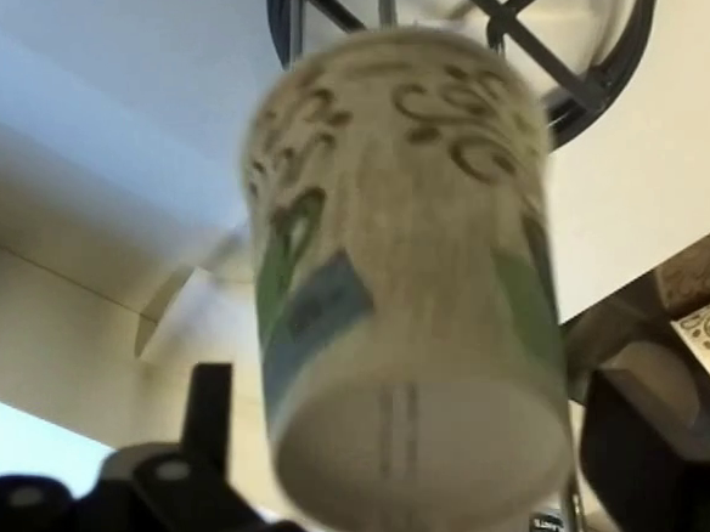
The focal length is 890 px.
How far does the patterned paper cup @ (407,230) lie from the point of view of this shot (m)? Leave out the unit.
Answer: 0.188
How far does the spot at (315,356) lie from the point of view of this shot (m)? Leave out the unit.
Answer: 0.174
How far does the spot at (525,358) lie from the point of view of this shot (m)? Leave out the unit.
Answer: 0.172
